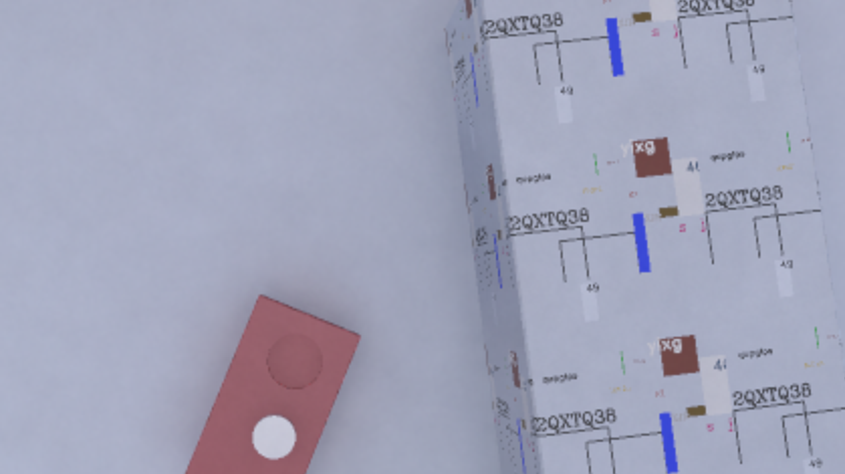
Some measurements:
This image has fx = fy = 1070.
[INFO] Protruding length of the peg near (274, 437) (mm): 7
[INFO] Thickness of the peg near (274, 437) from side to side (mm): 15
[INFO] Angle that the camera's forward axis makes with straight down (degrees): 7
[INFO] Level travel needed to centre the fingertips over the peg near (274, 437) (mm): 27
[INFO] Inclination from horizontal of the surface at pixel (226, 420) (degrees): 0
